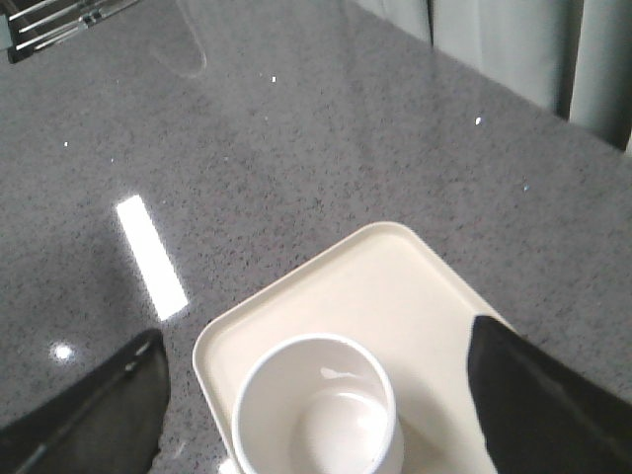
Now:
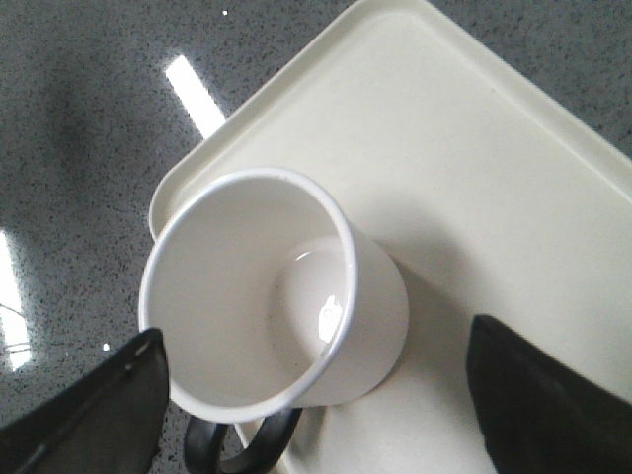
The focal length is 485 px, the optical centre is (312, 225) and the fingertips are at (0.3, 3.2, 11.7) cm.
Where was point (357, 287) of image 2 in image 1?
[395, 417]
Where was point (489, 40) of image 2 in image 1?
[454, 267]
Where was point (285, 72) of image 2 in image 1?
[310, 264]
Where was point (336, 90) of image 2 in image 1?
[349, 280]
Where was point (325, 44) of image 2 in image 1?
[340, 249]
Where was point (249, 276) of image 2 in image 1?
[285, 411]
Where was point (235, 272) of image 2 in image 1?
[279, 406]
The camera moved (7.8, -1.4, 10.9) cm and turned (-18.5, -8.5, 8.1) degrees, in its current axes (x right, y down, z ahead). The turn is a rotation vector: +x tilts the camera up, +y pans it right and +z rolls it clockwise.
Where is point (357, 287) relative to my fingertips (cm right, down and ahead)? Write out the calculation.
Same point in image 1: (395, 417)
Lens distortion: small
Without the rotation = (395, 417) rotated by (18.5, 8.5, -8.1) degrees = (479, 238)
Disparity in x = 479 - 357 = 122 px
Pixels from centre = 479 - 312 = 167 px
Depth = (focal length * move right - pixels from centre * move ahead) / disparity = (485 * 7.8 - 167 * 10.9) / 122 = (3783 - 1820.3) / 122 = 1962.7 / 122 = 16.1 cm
Right of the camera = (x - centre x) * depth / focal length = (357 - 312) * 16.1 / 485 = 1.5 cm
Down from the camera = (y - centre y) * depth / focal length = (287 - 225) * 16.1 / 485 = 2.1 cm
Offset = (right, down, depth) - fingertips = (1.5, 2.1, 16.1) - (0.3, 3.2, 11.7) = (1.2, -1.1, 4.4) cm
Between the fingers? no
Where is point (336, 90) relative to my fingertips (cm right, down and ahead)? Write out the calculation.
Same point in image 1: (349, 280)
Lens distortion: small
Without the rotation = (349, 280) rotated by (18.5, 8.5, -8.1) degrees = (421, 110)
Disparity in x = 421 - 336 = 85 px
Pixels from centre = 421 - 312 = 109 px
Depth = (focal length * move right - pixels from centre * move ahead) / disparity = (485 * 7.8 - 109 * 10.9) / 85 = (3783 - 1188.1) / 85 = 2594.9 / 85 = 30.5 cm
Right of the camera = (x - centre x) * depth / focal length = (336 - 312) * 30.5 / 485 = 1.5 cm
Down from the camera = (y - centre y) * depth / focal length = (90 - 225) * 30.5 / 485 = -8.5 cm
Offset = (right, down, depth) - fingertips = (1.5, -8.5, 30.5) - (0.3, 3.2, 11.7) = (1.2, -11.7, 18.8) cm
Between the fingers? no
